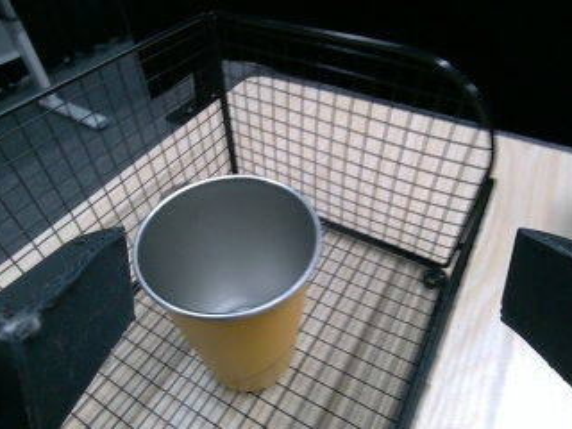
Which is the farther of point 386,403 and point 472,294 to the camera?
point 472,294

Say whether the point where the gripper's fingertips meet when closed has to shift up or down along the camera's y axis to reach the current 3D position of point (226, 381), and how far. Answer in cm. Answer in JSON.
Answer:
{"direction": "down", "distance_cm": 9.0}

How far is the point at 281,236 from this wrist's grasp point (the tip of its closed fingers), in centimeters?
10.8

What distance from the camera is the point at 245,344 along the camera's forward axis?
0.561 ft

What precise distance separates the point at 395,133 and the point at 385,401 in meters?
0.299

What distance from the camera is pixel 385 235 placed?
320 mm

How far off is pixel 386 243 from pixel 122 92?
1.778 metres

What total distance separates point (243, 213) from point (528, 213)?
0.276m

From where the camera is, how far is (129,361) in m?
0.261

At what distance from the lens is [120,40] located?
2252 millimetres

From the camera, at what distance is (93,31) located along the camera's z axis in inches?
82.95

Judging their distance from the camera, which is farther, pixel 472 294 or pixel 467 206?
pixel 467 206

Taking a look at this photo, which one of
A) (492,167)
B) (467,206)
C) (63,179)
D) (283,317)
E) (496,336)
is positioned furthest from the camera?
(63,179)

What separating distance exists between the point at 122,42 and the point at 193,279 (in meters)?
2.445

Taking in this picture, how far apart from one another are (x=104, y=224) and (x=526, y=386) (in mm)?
351

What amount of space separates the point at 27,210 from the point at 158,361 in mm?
1236

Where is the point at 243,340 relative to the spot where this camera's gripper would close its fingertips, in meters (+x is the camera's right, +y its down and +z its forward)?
(-0.027, 0.047, 0.053)

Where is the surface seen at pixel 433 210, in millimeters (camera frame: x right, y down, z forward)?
(136, -4, 358)

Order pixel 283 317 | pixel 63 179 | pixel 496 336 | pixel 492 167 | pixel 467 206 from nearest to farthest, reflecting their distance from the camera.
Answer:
pixel 283 317 < pixel 492 167 < pixel 496 336 < pixel 467 206 < pixel 63 179

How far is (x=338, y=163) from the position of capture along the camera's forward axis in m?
0.411

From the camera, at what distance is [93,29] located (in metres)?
2.103

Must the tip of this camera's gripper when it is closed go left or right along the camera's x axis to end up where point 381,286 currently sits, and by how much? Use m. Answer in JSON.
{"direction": "right", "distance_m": 0.065}

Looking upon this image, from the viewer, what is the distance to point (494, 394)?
243 mm

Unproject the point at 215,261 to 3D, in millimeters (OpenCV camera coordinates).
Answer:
(-44, 29, 241)

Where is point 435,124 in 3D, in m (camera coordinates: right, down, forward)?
(0.174, -0.105, 0.452)

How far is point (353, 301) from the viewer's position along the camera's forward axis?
11.46 inches

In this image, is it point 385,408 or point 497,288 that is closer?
point 385,408
